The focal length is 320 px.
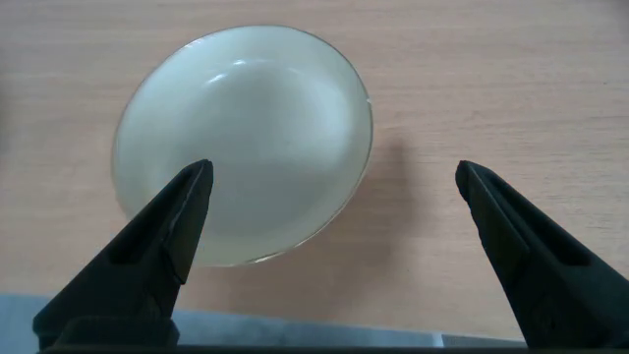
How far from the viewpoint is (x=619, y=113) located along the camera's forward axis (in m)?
0.145

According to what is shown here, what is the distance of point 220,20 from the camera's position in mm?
199

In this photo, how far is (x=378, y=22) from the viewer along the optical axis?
0.183m

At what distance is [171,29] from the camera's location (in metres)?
0.200

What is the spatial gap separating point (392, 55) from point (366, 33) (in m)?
0.022

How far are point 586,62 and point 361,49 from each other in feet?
0.368

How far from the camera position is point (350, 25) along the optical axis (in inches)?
7.26

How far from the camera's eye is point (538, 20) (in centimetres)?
17.1

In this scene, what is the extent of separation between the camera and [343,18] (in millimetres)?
188

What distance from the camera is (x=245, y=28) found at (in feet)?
0.573

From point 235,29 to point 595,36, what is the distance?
0.618 ft

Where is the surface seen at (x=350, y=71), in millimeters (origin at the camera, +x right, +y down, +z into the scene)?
(20, -54, 165)

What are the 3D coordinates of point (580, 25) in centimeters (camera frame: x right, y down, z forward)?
(14.2, -8.0, 16.7)

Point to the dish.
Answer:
(246,143)

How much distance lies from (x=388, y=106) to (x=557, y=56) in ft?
0.295
